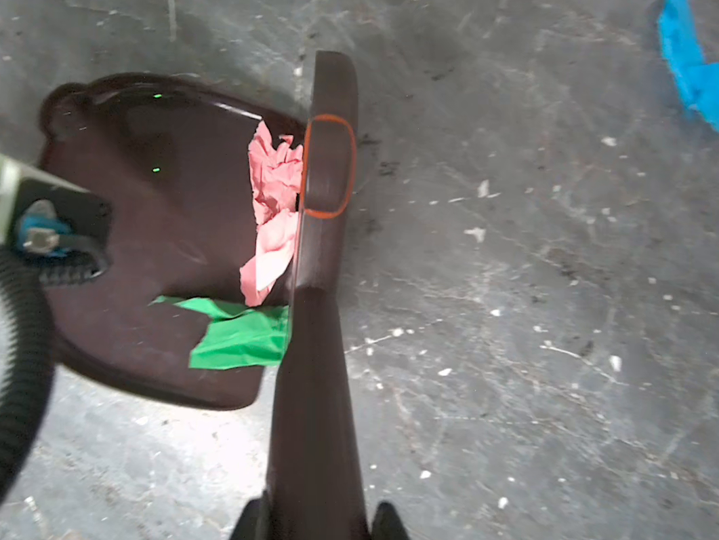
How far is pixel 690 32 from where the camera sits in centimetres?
27.4

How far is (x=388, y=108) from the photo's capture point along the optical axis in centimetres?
26.9

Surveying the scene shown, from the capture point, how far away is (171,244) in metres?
0.26

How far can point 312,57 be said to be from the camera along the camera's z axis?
264mm

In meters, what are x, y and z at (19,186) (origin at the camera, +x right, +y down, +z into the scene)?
(-0.117, -0.027, 0.145)

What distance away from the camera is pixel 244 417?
28.0cm

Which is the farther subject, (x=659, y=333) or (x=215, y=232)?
(x=659, y=333)

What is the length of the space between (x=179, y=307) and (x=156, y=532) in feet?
0.45

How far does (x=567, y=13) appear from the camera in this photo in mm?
271

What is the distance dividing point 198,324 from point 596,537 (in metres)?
0.28

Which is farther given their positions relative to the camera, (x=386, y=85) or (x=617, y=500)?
(x=617, y=500)

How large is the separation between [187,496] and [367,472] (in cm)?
11.5

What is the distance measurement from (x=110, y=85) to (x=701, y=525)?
0.43 m

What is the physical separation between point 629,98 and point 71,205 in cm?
29.5

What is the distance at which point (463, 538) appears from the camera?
0.964 feet

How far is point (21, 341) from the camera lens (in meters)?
0.10

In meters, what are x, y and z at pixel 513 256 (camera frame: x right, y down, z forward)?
(0.090, -0.008, 0.281)

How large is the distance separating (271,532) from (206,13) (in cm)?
26.7

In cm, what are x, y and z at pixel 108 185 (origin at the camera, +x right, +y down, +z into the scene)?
(-14.8, -4.6, 25.3)

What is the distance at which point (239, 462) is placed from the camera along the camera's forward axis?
28.2 centimetres
